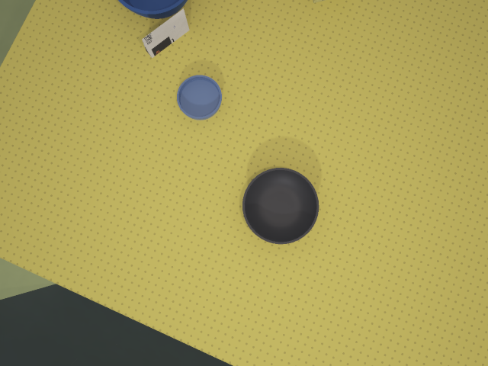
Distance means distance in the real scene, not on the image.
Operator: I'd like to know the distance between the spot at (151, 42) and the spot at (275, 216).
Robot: roughly 11.7 inches
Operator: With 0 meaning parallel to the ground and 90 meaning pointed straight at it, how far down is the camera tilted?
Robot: roughly 83 deg
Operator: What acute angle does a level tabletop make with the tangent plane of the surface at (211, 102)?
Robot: roughly 0 deg
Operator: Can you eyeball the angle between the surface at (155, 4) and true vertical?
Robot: roughly 90 deg
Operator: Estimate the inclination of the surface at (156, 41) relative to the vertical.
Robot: roughly 0 deg
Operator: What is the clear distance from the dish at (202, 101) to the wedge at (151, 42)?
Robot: roughly 2.5 inches
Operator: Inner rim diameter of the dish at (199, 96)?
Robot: roughly 2.3 inches
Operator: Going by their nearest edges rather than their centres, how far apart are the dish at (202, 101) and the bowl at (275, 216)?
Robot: roughly 4.3 inches
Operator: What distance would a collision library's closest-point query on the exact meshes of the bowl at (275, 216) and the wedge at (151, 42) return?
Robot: roughly 9.3 inches
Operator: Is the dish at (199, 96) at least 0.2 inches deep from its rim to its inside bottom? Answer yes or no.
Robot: yes
